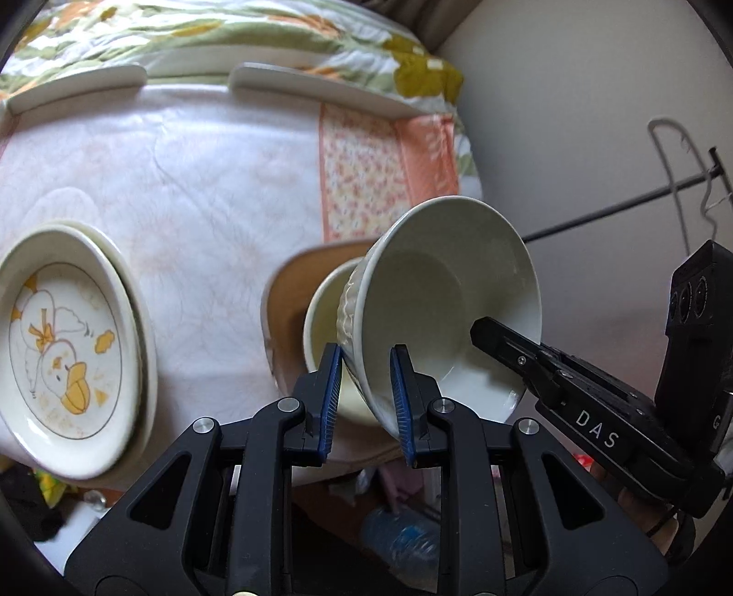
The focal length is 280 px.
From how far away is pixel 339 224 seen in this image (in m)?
0.25

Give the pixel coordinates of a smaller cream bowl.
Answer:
[320, 321]

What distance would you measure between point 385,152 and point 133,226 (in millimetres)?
268

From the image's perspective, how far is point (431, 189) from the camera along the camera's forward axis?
31.5 cm

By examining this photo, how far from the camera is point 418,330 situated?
15.1 cm

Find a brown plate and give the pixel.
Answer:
[293,279]

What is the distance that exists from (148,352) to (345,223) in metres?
0.19

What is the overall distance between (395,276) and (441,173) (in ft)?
0.72

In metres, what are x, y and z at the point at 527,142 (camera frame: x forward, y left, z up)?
(0.647, -0.468, 0.400)

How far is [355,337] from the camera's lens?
91 millimetres

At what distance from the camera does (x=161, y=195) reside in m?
0.18

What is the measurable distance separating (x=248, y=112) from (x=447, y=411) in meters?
0.30

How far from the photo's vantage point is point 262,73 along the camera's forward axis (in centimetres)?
22.7

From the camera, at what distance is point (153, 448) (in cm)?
12.8

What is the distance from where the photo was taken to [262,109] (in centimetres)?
23.9

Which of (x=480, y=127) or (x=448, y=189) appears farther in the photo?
(x=480, y=127)

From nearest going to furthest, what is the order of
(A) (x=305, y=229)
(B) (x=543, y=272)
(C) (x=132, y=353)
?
(C) (x=132, y=353), (A) (x=305, y=229), (B) (x=543, y=272)

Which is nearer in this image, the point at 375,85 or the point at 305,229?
the point at 305,229

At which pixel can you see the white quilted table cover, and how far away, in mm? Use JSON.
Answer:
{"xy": [192, 184], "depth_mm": 191}

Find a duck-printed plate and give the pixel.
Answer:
[69, 353]

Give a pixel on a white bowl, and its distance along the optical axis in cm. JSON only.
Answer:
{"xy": [439, 303], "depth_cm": 15.5}

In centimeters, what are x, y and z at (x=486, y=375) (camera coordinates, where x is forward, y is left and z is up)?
(14.3, -6.8, -5.3)
